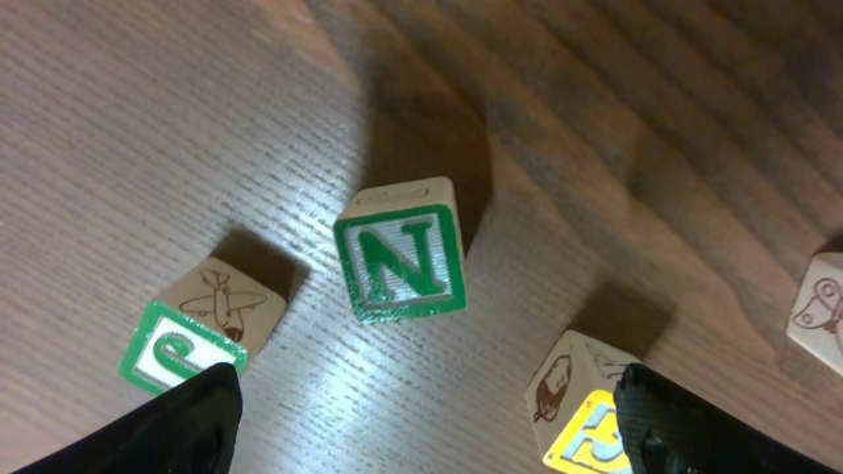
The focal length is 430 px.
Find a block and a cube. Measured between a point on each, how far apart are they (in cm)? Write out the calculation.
Block: pixel (397, 228), depth ≈ 10.2 cm
Cube: pixel (208, 320), depth ≈ 11.7 cm
Gap in the image plane ≈ 5.8 cm
Depth gap = 11.7 - 10.2 = 1.5 cm
Total distance = sqrt(gap in the image plane^2 + depth gap^2) = sqrt(5.8^2 + 1.5^2) = 6.0 cm
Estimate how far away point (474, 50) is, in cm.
11.6
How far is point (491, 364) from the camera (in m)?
0.149
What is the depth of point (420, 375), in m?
0.152
